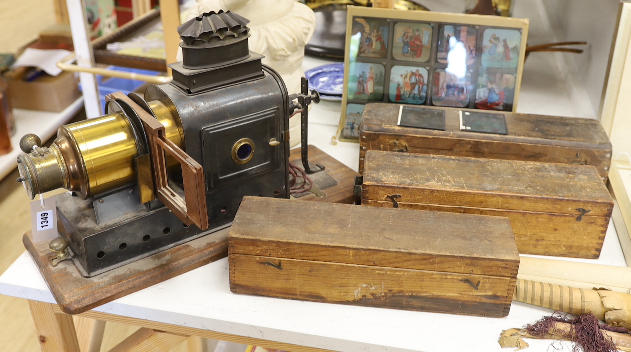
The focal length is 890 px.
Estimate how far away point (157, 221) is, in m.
1.428
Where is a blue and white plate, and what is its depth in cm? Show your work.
Location: (327, 79)
Endpoints: (304, 76), (343, 81)
Size in pixels = √((343 − 304)² + (81 − 76)²) = 39 px
Real size ≈ 8.7 cm
Depth = focal length × real size ÷ size in pixels = 890 × 8.7 ÷ 39 = 198.5 cm
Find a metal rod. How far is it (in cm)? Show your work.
Location: (112, 72)
Endpoints: (57, 63), (170, 81)
Size in pixels = √((170 − 57)² + (81 − 63)²) = 114 px
Real size ≈ 28.4 cm
Depth = focal length × real size ÷ size in pixels = 890 × 28.4 ÷ 114 = 221.7 cm
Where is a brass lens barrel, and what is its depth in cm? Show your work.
Location: (91, 155)
Endpoints: (23, 181), (178, 122)
Size in pixels = √((178 − 23)² + (181 − 122)²) = 166 px
Real size ≈ 25.5 cm
Depth = focal length × real size ÷ size in pixels = 890 × 25.5 ÷ 166 = 136.7 cm
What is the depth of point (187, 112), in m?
1.387
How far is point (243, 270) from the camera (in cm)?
138.1
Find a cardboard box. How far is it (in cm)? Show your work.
Location: (45, 92)
Endpoints: (9, 96), (78, 89)
Size in pixels = √((78 − 9)² + (96 − 89)²) = 69 px
Real size ≈ 20.2 cm
Depth = focal length × real size ÷ size in pixels = 890 × 20.2 ÷ 69 = 260.6 cm
